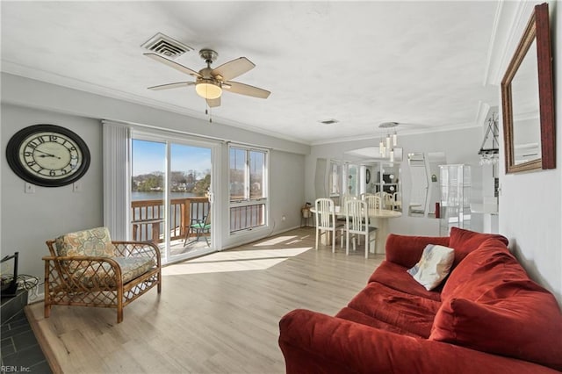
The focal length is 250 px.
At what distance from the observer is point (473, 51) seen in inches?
84.5

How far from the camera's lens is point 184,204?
4285 mm

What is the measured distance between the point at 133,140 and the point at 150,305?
225 cm

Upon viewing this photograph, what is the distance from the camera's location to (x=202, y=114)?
13.3 feet

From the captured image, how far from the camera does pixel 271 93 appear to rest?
3.15 m

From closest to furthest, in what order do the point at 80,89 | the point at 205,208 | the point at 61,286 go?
the point at 61,286, the point at 80,89, the point at 205,208

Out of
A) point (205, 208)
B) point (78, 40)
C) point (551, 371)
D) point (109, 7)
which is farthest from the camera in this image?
point (205, 208)

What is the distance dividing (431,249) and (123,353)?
104 inches

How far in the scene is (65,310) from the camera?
249 centimetres

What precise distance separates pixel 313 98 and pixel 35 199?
3430 mm

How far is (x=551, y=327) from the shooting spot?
0.82 metres

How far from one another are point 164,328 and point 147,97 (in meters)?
2.75

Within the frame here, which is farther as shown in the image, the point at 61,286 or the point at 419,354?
the point at 61,286

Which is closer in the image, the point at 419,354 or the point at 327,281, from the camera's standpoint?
the point at 419,354

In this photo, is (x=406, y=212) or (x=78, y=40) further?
(x=406, y=212)

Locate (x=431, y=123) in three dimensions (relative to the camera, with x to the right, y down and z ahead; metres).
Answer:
(2.89, -1.22, 4.80)

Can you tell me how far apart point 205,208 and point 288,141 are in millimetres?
2742

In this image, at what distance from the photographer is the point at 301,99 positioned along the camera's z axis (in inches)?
134

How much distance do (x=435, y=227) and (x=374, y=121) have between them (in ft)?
8.83

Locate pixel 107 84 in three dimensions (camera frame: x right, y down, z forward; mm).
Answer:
(-1968, -1161, 2842)

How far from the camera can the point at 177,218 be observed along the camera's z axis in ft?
13.8

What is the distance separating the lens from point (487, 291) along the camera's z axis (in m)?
1.11

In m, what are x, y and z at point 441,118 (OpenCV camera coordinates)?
(2.83, -1.22, 4.42)
